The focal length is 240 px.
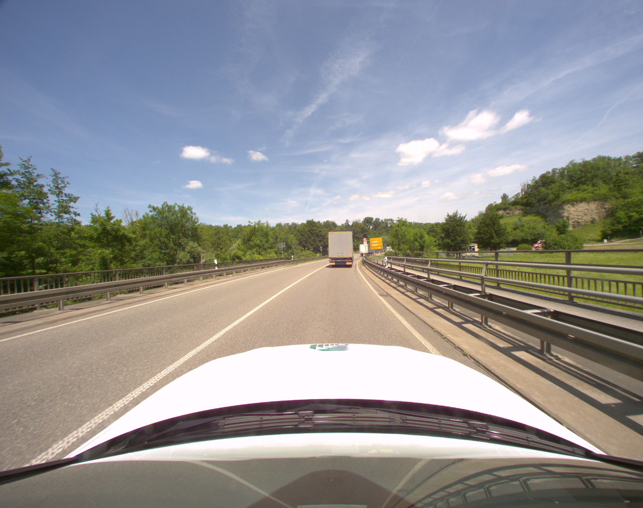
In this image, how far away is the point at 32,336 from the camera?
4606 mm

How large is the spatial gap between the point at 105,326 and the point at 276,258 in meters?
24.6

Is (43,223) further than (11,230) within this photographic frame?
Yes

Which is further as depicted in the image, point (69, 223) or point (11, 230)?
point (69, 223)

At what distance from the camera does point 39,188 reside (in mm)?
17737

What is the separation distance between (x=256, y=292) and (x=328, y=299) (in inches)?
132

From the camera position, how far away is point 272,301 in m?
7.85

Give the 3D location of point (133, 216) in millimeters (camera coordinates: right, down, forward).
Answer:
(-36709, -6828, 45772)

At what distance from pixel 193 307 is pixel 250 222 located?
39.1 metres

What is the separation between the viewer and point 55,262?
704 inches

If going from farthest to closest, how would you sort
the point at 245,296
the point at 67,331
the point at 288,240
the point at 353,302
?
the point at 288,240
the point at 245,296
the point at 353,302
the point at 67,331

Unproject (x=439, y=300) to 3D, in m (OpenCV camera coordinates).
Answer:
(3.26, 1.36, 6.91)

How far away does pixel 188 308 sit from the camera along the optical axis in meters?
6.85

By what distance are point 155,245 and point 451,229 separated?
2703 inches

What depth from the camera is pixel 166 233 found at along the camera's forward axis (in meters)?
43.0

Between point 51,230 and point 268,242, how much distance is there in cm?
2205

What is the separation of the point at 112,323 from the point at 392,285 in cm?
926

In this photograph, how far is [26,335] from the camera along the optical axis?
4.67 metres

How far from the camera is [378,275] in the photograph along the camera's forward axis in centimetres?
1518

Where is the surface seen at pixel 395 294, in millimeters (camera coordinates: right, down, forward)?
(2396, 1441, 8340)

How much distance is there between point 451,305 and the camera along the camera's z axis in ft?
19.5

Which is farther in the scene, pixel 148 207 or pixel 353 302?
pixel 148 207

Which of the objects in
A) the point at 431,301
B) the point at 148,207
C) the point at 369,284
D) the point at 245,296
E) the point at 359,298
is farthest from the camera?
the point at 148,207
